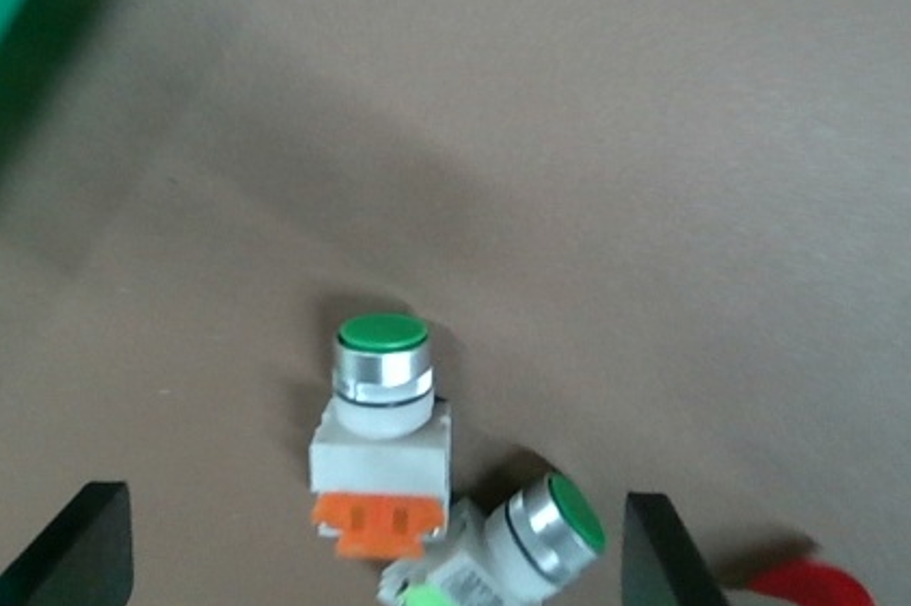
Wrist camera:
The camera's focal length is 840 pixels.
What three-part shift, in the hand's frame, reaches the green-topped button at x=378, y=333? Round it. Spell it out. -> Left by zero centimetres / up by three centimetres / forward by seven centimetres.
